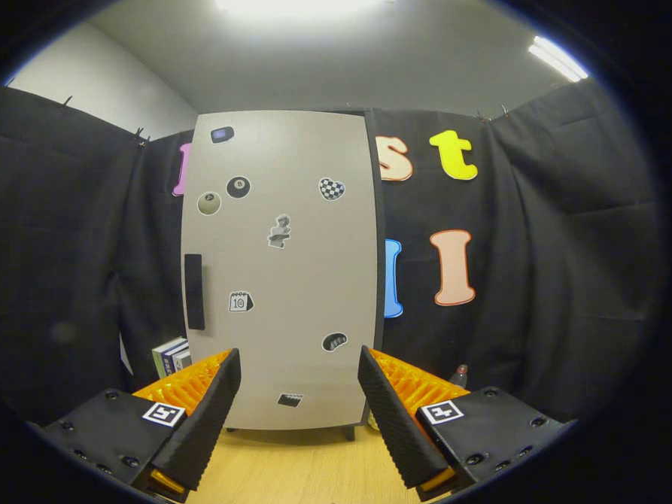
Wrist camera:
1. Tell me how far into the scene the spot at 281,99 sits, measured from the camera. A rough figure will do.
7 feet.
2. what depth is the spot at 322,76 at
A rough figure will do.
6 feet.
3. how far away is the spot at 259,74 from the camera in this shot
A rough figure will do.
5 feet.
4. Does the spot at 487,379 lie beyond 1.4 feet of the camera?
Yes.
